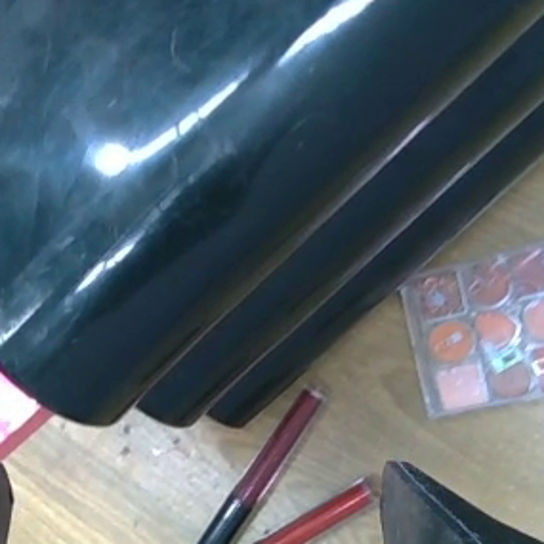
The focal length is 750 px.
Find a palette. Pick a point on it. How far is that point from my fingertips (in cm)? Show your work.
Where the fingertips would meet: at (192, 479), depth: about 14.9 cm
Palette: at (495, 323), depth: about 32.9 cm
Forward = object depth - fingertip depth = 32.9 - 14.9 = 18.0 cm
Right of the fingertips: about 12.6 cm
Down from the fingertips: about -4.4 cm
Distance = sqrt(forward^2 + right^2 + down^2) = sqrt(18.0^2 + 12.6^2 + (-4.4)^2) = 22.4 cm
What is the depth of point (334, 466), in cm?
35.6
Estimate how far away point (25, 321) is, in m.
0.21
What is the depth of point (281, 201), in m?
0.20
